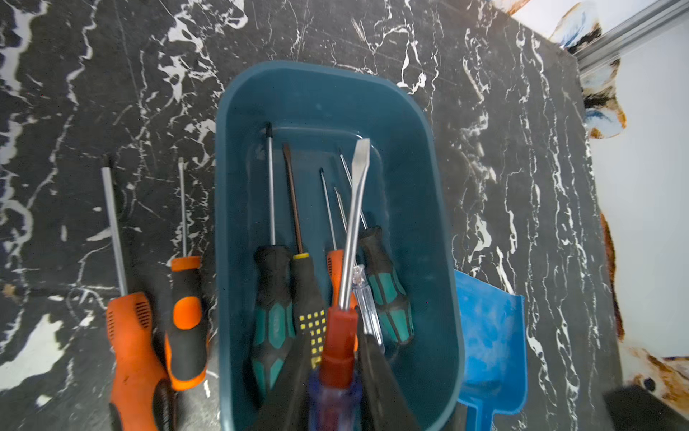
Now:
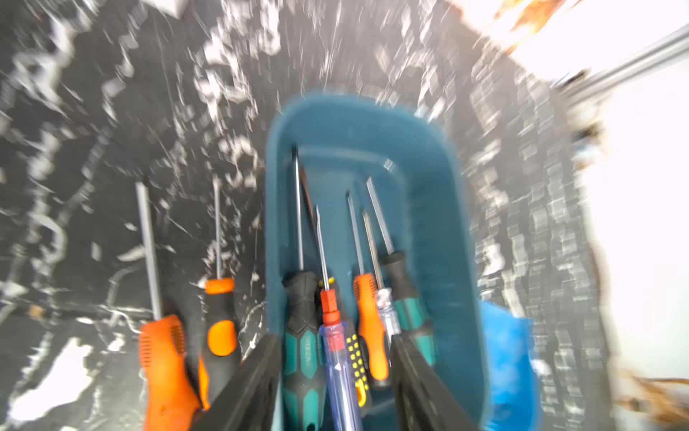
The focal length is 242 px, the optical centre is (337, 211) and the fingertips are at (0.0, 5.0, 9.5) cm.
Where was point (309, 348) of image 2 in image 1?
[277, 320]
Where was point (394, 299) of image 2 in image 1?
[367, 275]
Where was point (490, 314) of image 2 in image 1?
[479, 290]
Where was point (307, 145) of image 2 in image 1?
[277, 121]
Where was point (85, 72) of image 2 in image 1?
[45, 57]
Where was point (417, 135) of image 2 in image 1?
[386, 98]
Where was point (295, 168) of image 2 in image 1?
[268, 147]
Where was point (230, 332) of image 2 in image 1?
[194, 307]
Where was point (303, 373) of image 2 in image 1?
[270, 343]
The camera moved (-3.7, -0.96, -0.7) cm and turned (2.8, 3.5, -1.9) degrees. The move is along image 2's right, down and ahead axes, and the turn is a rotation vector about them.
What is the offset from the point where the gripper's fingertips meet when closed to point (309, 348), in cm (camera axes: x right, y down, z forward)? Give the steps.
Match in image 1: (277, 320)
Lens distortion: small
With the camera's turn undone = (277, 320) rotated by (-2.8, -3.5, 1.9) degrees = (255, 334)
Disparity in x = 255 − 309 = -54 px
Pixels from centre = 255 − 337 = -82 px
Depth = (focal length × move right − pixels from centre × move ahead) / disparity = (242 × (-3.7) − (-82) × (-0.7)) / (-54) = (-895.4 − 57.4) / (-54) = -952.8 / (-54) = 17.6 cm
Right of the camera ≈ -2.0 cm
Down from the camera ≈ 9.4 cm
Offset = (right, down, depth) − fingertips = (-2.0, 9.4, 17.6) − (0.0, 5.0, 9.5) = (-2.0, 4.4, 8.1) cm
Between the fingers? no
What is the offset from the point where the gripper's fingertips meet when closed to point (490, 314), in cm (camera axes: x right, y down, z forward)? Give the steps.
Match in image 1: (479, 290)
Lens distortion: small
With the camera's turn undone = (479, 290) rotated by (-2.8, -3.5, 1.9) degrees = (459, 305)
Disparity in x = 459 − 490 = -31 px
Pixels from centre = 459 − 337 = 122 px
Depth = (focal length × move right − pixels from centre × move ahead) / disparity = (242 × (-3.7) − 122 × (-0.7)) / (-31) = (-895.4 − (-85.4)) / (-31) = -810 / (-31) = 26.1 cm
Right of the camera ≈ 16.6 cm
Down from the camera ≈ 10.5 cm
Offset = (right, down, depth) − fingertips = (16.6, 10.5, 26.1) − (0.0, 5.0, 9.5) = (16.6, 5.5, 16.6) cm
Between the fingers? no
